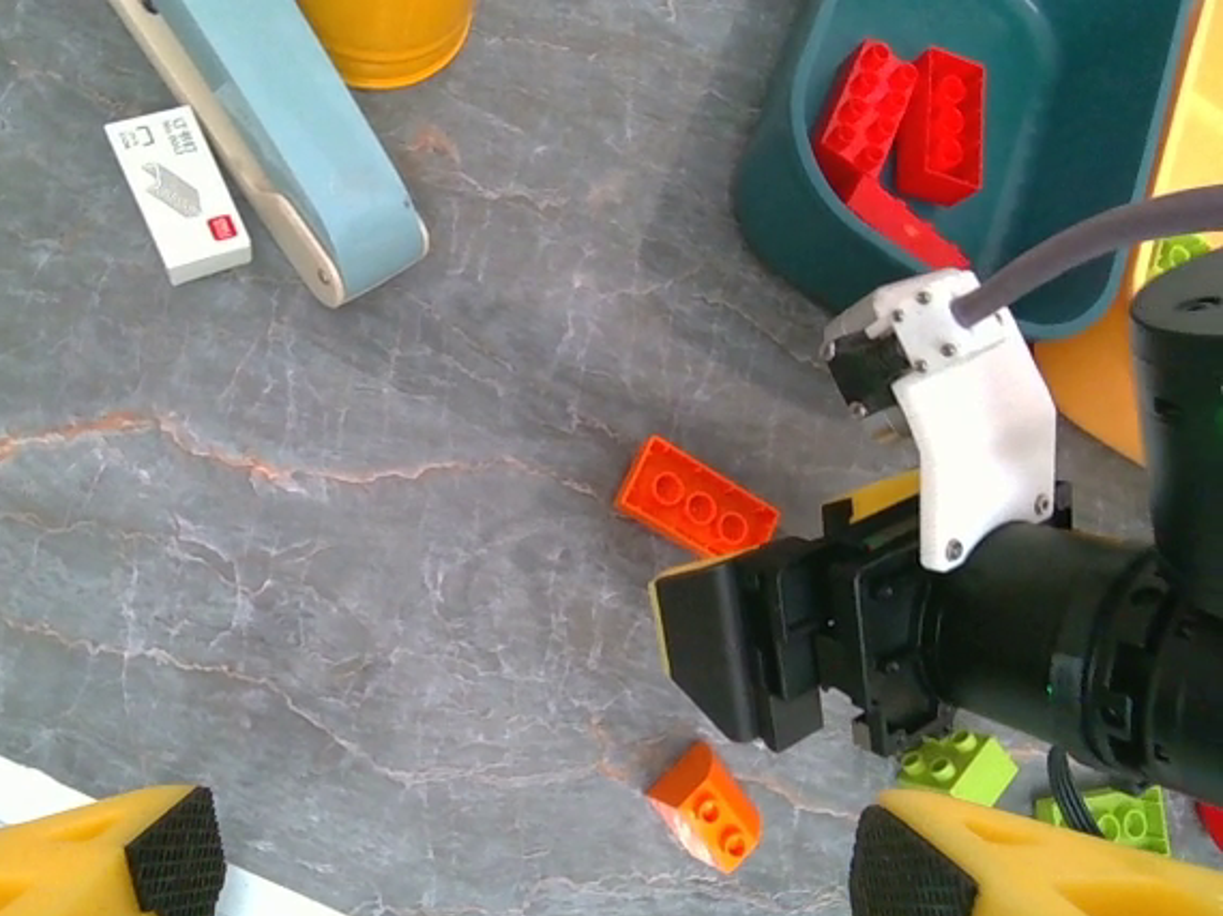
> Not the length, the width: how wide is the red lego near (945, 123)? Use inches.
1.5 inches.
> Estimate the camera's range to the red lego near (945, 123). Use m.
0.386 metres.
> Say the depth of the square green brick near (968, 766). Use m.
0.334 metres.
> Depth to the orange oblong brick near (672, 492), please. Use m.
0.336 metres.
